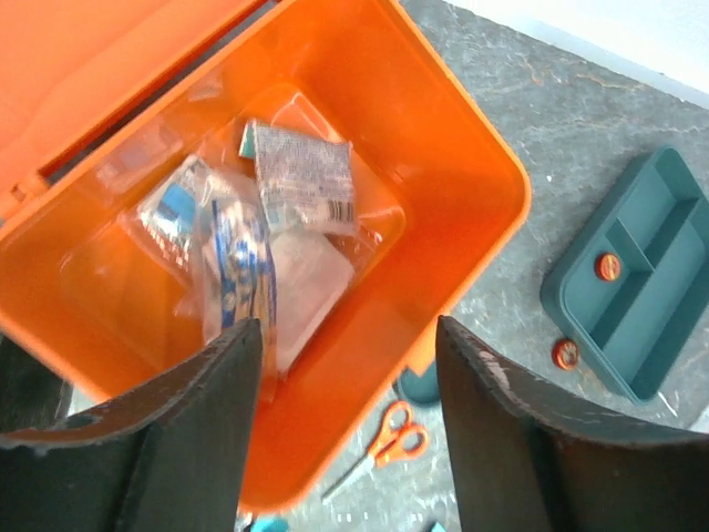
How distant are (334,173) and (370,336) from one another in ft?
0.375

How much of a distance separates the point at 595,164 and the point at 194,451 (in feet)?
1.530

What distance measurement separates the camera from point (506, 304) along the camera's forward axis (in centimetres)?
40.6

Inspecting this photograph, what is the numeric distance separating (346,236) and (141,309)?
14.3cm

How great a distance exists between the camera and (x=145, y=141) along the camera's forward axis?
218 mm

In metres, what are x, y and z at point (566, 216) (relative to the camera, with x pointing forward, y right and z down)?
(0.435, 0.193, -0.045)

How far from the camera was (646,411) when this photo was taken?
0.472 metres

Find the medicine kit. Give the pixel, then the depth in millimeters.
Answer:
[435, 133], 273 millimeters

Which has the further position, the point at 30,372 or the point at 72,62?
the point at 30,372

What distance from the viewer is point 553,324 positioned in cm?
42.5

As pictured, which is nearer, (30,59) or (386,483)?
(30,59)

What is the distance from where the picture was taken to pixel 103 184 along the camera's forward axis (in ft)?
0.715

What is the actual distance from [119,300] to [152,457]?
0.803ft

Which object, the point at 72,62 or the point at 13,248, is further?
the point at 72,62

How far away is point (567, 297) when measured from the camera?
0.430 m

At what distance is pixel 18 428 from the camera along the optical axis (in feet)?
0.858

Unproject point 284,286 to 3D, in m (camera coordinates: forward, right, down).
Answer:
(0.313, -0.046, 0.013)

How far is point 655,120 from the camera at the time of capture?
0.488 m
